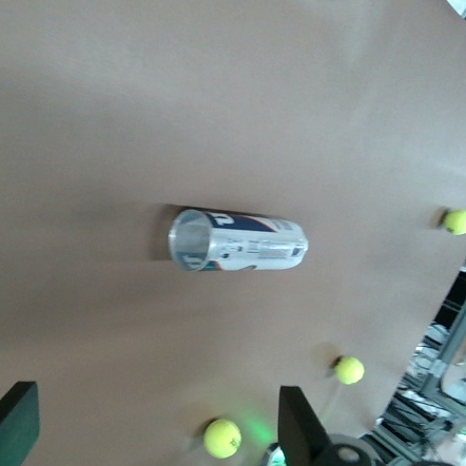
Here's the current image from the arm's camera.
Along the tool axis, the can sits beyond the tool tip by 0.330 m.
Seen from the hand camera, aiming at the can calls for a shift up.
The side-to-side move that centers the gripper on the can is 0.035 m right.
